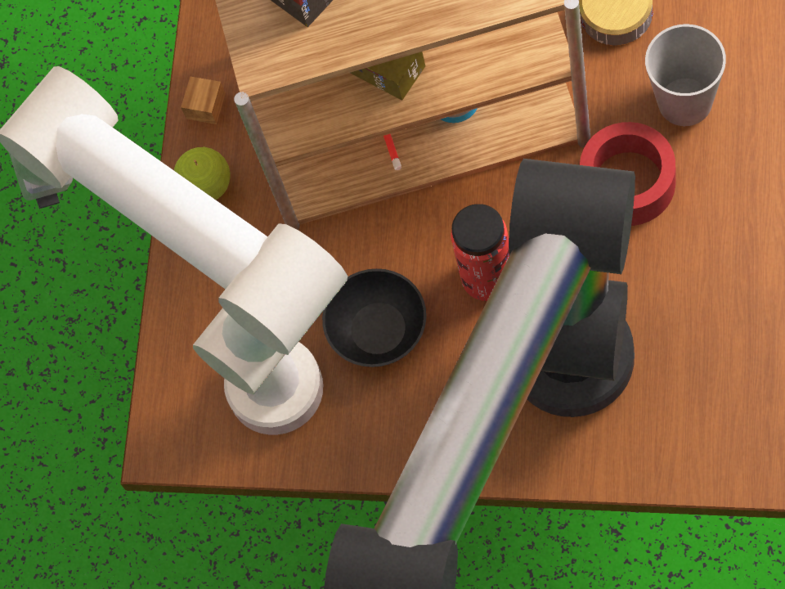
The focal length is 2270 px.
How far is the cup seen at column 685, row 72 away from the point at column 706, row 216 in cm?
17 cm

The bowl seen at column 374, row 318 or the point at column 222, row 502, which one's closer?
The bowl seen at column 374, row 318

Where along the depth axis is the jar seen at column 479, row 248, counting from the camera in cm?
241 cm

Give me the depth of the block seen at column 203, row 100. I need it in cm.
264 cm

